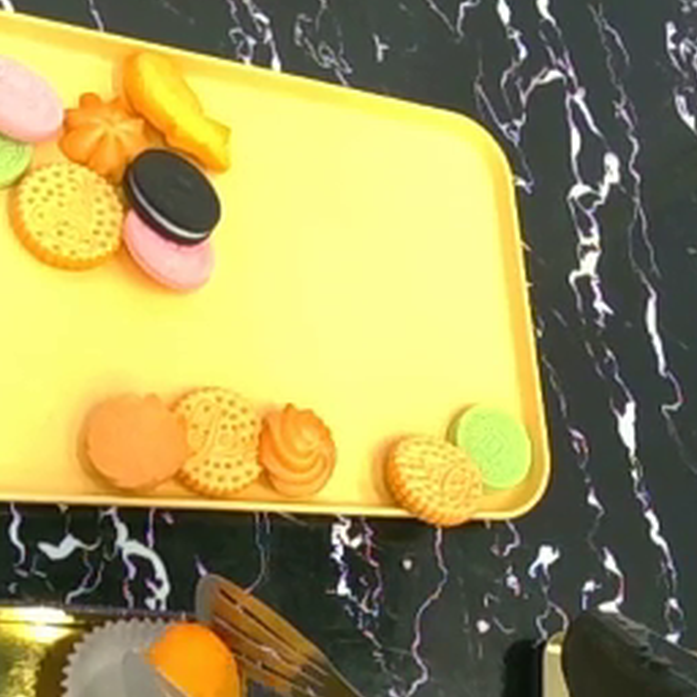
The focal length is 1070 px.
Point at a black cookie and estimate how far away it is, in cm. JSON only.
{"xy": [170, 189], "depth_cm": 46.5}
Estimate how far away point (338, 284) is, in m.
0.517
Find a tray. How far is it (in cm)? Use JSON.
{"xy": [363, 300], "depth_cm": 52.1}
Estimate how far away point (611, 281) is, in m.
0.602
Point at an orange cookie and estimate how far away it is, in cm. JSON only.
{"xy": [216, 469], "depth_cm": 45.1}
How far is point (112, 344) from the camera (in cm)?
45.8
